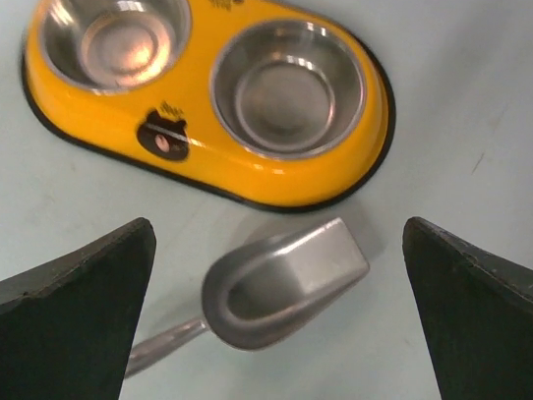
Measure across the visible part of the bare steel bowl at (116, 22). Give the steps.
Physical size ~ 13.6 cm
Edges: (49, 5), (182, 50)
Size in the image = sqrt((182 - 49)**2 + (50 - 5)**2) = 140 px
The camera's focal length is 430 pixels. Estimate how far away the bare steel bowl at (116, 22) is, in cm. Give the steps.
Depth = focal length * physical size / size in the image = 430 * 13.6 / 140 = 41.8 cm
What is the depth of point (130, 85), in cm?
37.3
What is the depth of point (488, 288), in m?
0.087
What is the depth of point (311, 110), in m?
0.415
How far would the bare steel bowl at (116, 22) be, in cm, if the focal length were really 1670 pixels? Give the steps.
Depth = focal length * physical size / size in the image = 1670 * 13.6 / 140 = 162.2 cm
